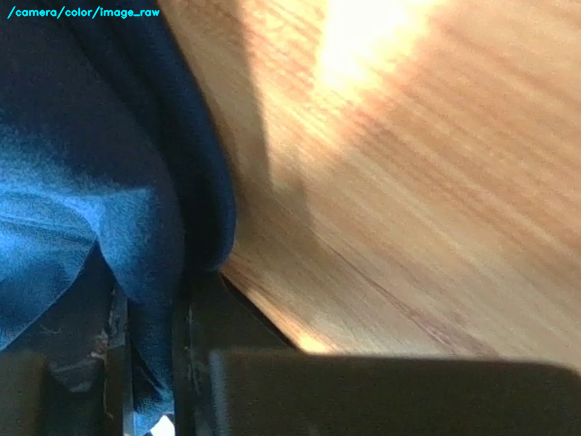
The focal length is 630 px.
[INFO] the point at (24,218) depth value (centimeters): 12.3
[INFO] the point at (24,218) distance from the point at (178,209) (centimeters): 4.0
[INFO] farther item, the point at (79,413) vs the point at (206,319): point at (206,319)
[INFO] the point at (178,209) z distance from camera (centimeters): 10.6
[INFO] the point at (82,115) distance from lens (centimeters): 9.4
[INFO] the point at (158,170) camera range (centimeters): 10.2
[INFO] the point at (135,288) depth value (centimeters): 10.2
